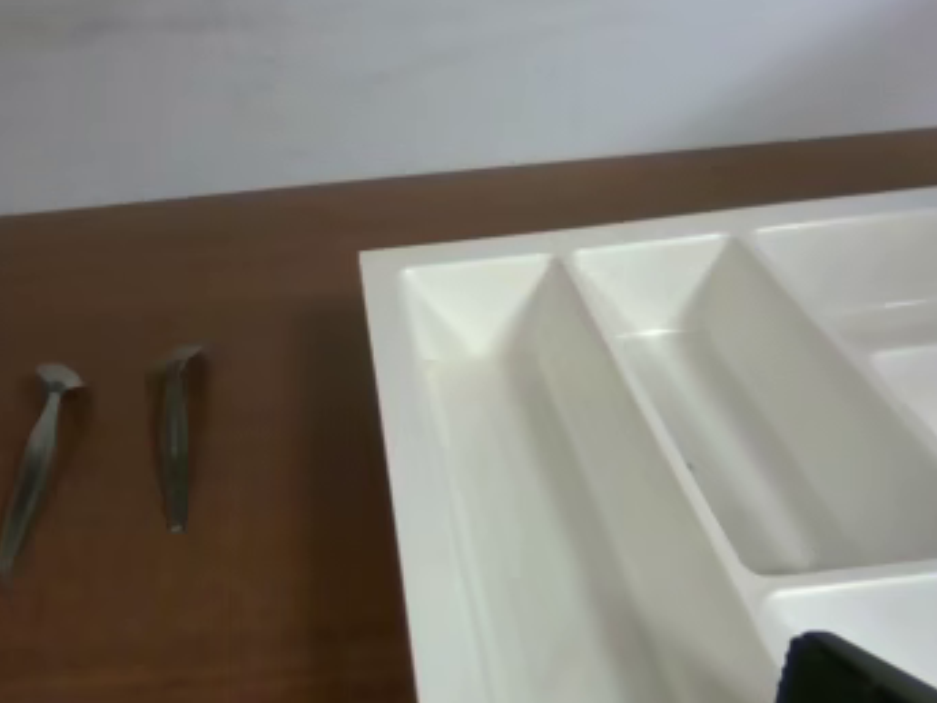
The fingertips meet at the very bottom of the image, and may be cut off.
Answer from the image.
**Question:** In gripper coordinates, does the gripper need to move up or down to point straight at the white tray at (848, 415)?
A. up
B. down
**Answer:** B

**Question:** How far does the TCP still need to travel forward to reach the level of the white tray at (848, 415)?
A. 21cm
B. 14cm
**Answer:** A

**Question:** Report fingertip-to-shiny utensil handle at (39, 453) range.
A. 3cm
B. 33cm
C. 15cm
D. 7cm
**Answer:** B

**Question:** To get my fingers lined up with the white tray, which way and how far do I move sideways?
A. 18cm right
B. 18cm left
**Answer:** A

